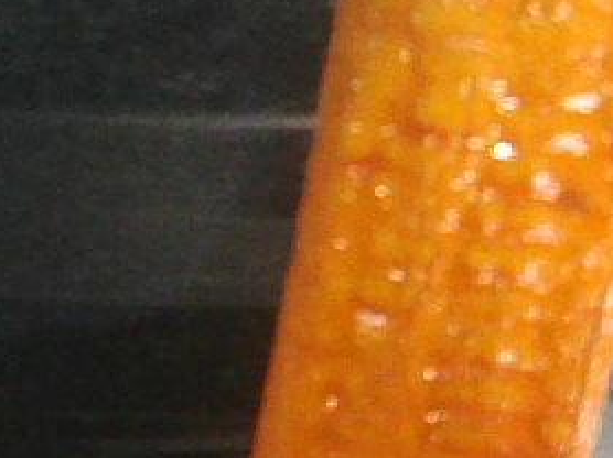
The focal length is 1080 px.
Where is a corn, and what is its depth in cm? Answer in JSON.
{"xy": [512, 20], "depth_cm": 10.2}
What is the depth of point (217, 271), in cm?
14.6
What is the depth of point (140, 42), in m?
0.141
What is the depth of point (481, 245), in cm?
10.5
